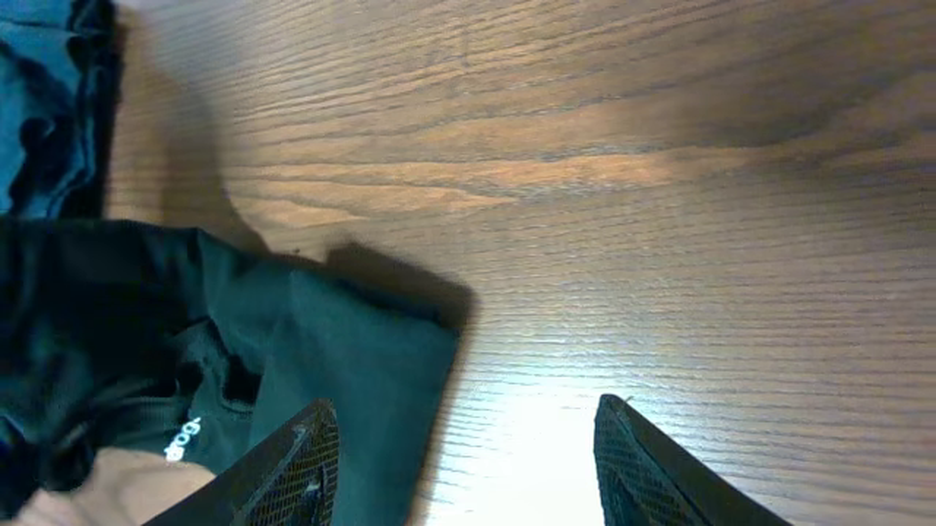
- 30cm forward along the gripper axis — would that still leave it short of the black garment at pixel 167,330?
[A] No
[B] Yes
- [A] No
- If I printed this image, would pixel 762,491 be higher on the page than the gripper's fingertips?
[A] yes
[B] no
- [B] no
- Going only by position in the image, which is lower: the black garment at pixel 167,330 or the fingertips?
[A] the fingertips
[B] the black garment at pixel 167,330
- [A] the fingertips
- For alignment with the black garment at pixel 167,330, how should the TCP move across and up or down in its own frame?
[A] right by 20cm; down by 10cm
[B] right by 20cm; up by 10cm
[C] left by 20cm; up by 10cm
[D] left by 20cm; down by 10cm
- [D] left by 20cm; down by 10cm
